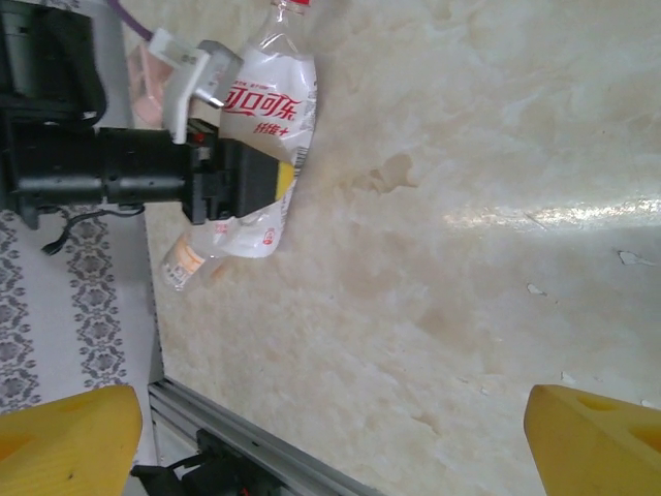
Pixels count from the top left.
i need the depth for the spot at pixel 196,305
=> 57.8 cm
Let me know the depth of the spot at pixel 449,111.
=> 26.9 cm
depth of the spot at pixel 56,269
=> 67.5 cm
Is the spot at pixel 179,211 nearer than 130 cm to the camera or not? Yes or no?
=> Yes
